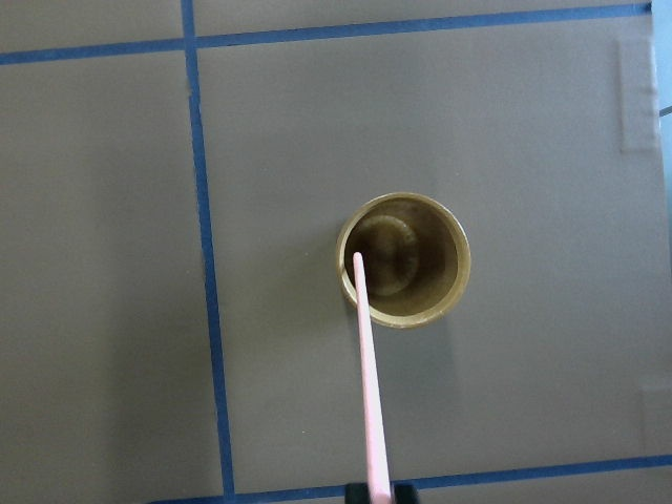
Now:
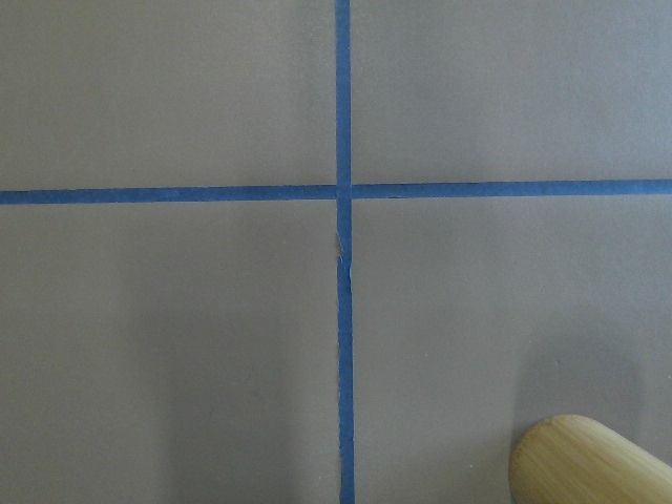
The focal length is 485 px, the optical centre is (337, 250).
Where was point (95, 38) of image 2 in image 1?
out of view
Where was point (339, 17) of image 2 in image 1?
out of view
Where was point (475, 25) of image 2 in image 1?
out of view
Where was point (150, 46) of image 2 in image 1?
out of view
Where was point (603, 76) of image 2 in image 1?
out of view
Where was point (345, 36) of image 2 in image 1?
out of view
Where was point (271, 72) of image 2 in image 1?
out of view
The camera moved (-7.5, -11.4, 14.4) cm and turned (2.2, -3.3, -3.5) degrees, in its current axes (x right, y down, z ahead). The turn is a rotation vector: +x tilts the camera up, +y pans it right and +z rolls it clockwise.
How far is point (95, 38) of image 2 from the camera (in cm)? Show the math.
Match in image 1: out of view, so can't triangulate
Depth by eye ~ 33.9 cm
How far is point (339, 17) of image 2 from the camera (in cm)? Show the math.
Match in image 1: out of view, so can't triangulate
Depth by eye ~ 33.8 cm
